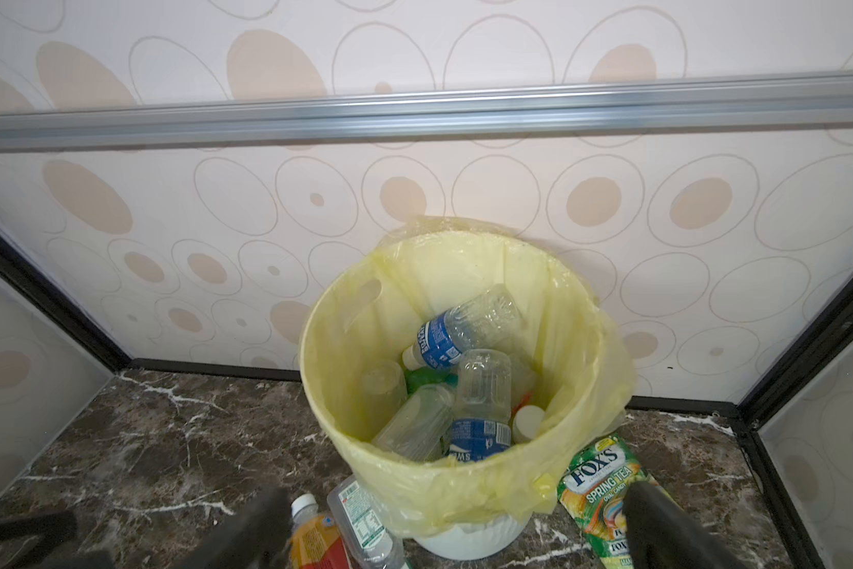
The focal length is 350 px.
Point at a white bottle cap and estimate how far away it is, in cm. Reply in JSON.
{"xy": [527, 418], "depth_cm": 38.1}
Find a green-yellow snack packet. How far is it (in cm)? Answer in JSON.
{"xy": [606, 469], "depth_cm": 47.2}
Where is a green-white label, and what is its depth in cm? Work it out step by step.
Pixel: (363, 531)
Edges: (348, 485), (375, 543)
Apparent span = √((375 − 348)² + (543 − 485)²) = 64 px
Actual span ≈ 7.4 cm
Depth = focal length × actual span / apparent span = 350 × 7.4 / 64 = 40.5 cm
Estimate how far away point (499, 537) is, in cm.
37.7
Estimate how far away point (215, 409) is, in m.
0.606
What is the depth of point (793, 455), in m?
0.507
